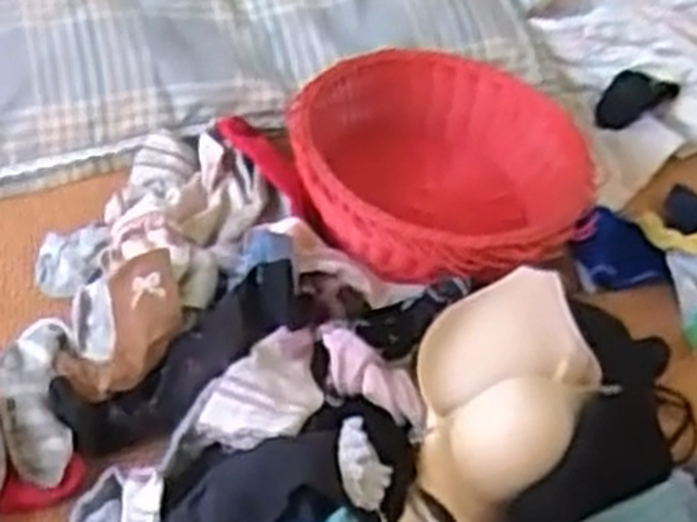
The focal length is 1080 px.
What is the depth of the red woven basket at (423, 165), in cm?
103.6
